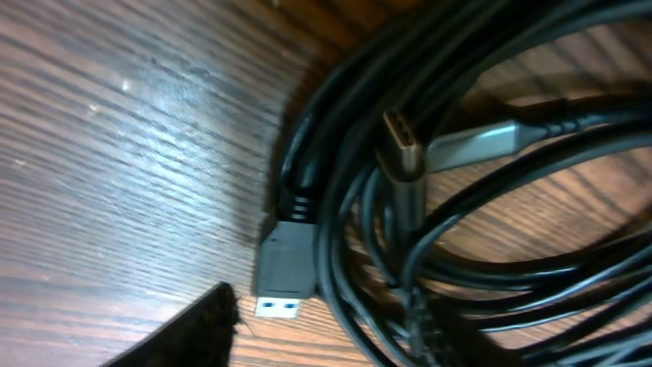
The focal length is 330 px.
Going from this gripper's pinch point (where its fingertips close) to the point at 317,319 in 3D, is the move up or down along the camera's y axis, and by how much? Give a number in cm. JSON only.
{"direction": "down", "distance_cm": 2.2}

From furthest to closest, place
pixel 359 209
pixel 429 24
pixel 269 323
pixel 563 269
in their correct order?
pixel 269 323 → pixel 563 269 → pixel 359 209 → pixel 429 24

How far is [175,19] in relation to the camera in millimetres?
63

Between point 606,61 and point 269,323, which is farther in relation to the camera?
point 269,323

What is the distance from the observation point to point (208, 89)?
0.072m

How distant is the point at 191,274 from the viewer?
114 mm

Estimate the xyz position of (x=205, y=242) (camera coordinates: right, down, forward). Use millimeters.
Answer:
(-38, 18, 104)

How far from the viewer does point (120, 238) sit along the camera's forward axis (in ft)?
0.332

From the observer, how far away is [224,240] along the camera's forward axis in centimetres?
10.4

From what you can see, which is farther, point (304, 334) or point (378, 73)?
point (304, 334)

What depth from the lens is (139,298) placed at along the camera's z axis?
122 millimetres

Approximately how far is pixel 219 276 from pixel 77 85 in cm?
7.2

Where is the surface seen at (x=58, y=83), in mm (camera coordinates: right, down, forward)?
(-58, -22, 70)

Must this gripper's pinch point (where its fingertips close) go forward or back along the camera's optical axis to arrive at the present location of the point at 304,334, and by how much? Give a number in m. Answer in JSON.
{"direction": "forward", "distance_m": 0.049}

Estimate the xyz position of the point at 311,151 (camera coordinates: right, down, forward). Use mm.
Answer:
(-4, -8, 76)

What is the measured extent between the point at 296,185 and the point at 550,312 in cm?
10.8

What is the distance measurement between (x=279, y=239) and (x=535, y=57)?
0.247 ft

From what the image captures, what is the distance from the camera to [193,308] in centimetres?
7.6

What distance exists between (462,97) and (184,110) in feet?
0.202

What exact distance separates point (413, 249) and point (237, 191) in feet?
0.166

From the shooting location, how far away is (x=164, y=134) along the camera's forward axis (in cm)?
7.9

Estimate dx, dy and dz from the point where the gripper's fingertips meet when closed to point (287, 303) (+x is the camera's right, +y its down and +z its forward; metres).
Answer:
(-0.013, 0.007, 0.017)

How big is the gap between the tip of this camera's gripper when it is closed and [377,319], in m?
0.026

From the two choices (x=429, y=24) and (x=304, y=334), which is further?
(x=304, y=334)

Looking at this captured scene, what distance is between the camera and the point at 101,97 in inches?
2.86

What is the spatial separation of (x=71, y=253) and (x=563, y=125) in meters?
0.145

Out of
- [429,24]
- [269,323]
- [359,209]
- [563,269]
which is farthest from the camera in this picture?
[269,323]
